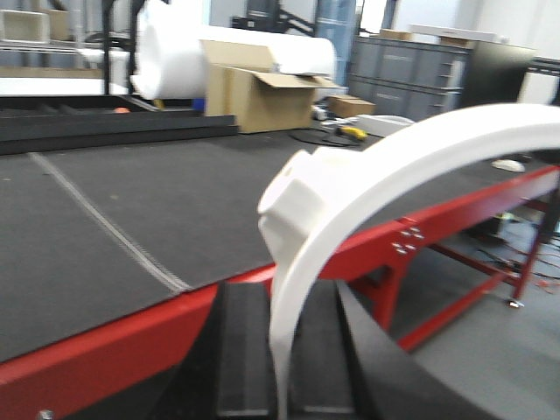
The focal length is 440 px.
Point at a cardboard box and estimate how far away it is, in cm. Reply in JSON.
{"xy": [345, 105], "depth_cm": 227.7}
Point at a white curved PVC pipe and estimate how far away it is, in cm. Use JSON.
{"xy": [325, 192], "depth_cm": 10.1}
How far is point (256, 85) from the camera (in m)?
1.701
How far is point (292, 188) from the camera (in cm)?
10.0
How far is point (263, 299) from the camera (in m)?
0.113
